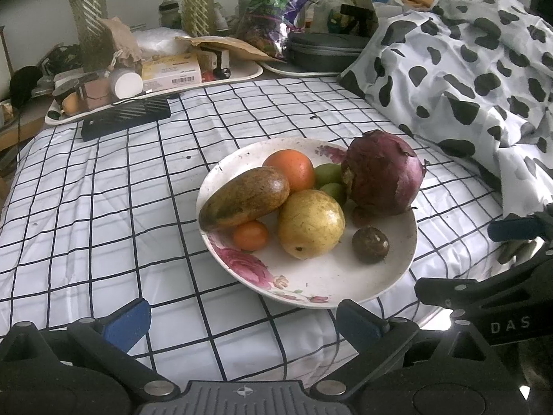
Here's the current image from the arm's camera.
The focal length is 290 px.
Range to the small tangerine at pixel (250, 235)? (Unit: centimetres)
It's about 23.5 cm away.
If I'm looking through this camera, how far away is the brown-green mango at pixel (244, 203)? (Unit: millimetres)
About 215 mm from the camera.
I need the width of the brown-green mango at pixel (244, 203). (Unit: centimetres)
roughly 3.6 cm
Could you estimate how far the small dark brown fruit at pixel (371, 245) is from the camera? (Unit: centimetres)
I'd say 23.0 cm.
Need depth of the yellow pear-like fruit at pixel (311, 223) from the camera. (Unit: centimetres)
About 20.8 cm.
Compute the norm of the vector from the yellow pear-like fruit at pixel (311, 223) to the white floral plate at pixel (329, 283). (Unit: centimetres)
About 5.5 cm.
